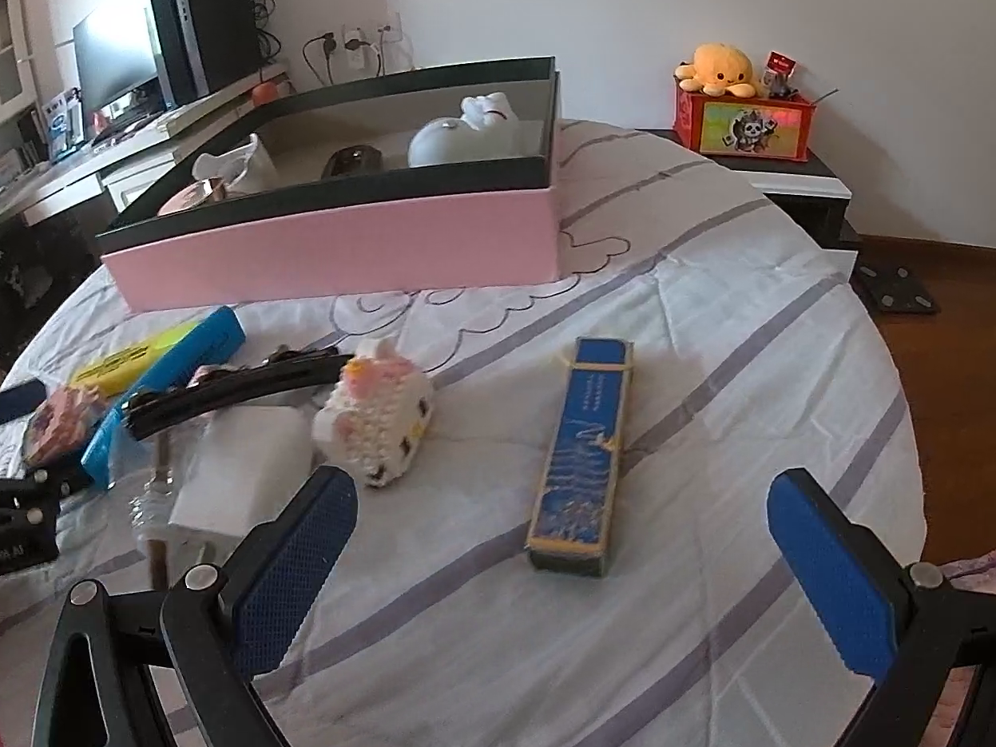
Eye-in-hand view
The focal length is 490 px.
Can you tell me if the small pale figurine at (370, 426) is right or left of the blue box at (569, 526) in this shot?
Answer:
Left
In the robot's view, is the blue box at (569, 526) narrower than 36 millimeters? Reply YES or NO.
Answer:
YES
